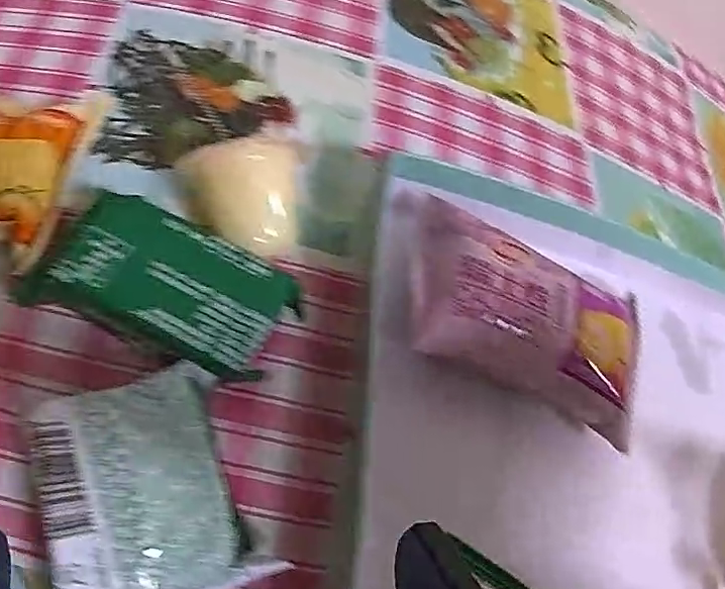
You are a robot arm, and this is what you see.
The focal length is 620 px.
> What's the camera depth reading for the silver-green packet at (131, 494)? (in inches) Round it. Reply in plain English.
I'd estimate 6in.
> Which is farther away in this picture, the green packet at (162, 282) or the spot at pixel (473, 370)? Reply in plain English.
The spot at pixel (473, 370) is farther.
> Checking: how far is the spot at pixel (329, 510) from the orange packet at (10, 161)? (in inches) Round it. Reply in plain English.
They're about 6in apart.
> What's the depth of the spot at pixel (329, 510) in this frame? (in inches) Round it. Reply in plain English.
Its depth is about 7in.
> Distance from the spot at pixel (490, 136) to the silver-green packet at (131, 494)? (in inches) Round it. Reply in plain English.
About 9in.
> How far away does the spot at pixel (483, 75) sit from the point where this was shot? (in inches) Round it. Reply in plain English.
The spot at pixel (483, 75) sits about 12in away.
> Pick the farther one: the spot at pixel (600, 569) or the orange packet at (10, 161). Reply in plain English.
the spot at pixel (600, 569)
